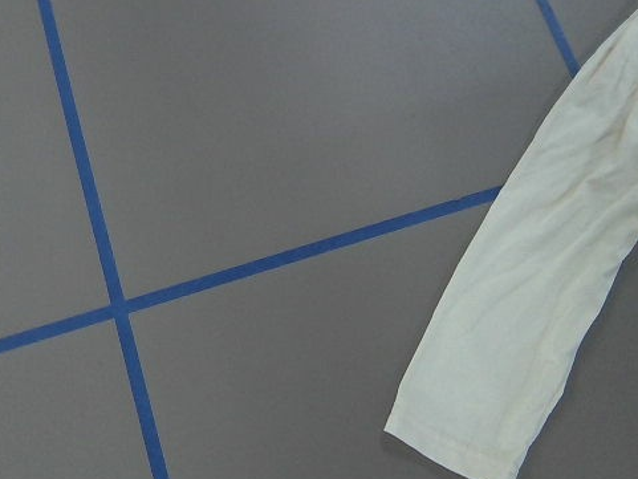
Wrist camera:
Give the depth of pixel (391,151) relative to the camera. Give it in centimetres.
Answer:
Around 47.9 centimetres
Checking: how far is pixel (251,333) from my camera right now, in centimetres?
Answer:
Around 43.1 centimetres
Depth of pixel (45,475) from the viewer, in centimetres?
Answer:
Around 39.5 centimetres
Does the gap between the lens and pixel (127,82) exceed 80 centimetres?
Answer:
Nope
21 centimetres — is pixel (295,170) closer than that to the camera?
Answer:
Nope
